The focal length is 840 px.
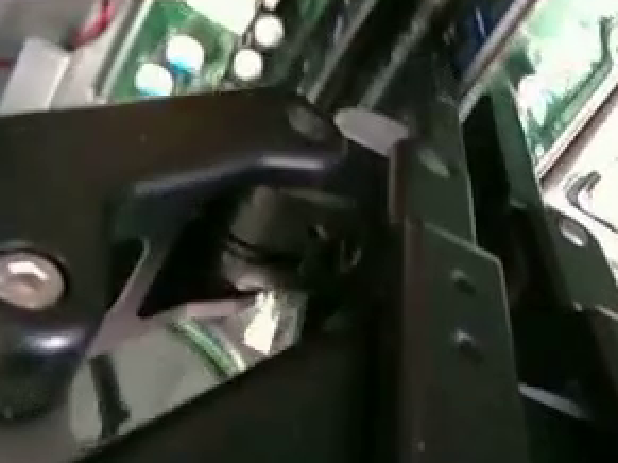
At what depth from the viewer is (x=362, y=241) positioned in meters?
0.113

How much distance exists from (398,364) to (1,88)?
0.160 m

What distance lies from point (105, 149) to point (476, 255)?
4.4cm

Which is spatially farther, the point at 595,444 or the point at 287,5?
the point at 287,5

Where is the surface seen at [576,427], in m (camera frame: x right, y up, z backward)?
(0.029, -0.021, -0.091)

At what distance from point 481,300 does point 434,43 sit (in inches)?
3.64

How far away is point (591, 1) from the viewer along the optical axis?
0.168 meters

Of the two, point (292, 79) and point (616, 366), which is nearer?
point (616, 366)

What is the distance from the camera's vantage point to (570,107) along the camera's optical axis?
18.1 centimetres

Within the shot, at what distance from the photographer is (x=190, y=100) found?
10.8 cm

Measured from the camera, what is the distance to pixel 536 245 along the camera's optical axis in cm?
11.9

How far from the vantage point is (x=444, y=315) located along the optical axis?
87 millimetres

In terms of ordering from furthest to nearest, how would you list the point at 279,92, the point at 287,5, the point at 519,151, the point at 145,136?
1. the point at 287,5
2. the point at 519,151
3. the point at 279,92
4. the point at 145,136

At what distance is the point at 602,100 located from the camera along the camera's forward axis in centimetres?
17.8

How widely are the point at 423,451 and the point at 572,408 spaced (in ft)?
0.104

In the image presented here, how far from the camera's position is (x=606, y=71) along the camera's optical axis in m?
0.175

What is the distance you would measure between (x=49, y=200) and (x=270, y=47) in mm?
95

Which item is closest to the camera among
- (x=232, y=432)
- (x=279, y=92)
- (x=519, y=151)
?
(x=232, y=432)

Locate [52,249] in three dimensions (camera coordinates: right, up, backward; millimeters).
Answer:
(-23, -2, -79)

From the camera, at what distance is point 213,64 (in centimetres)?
18.0

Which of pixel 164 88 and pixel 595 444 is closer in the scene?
pixel 595 444

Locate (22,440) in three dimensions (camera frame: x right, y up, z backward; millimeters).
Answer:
(-24, -18, -75)

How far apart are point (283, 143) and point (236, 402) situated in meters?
0.043
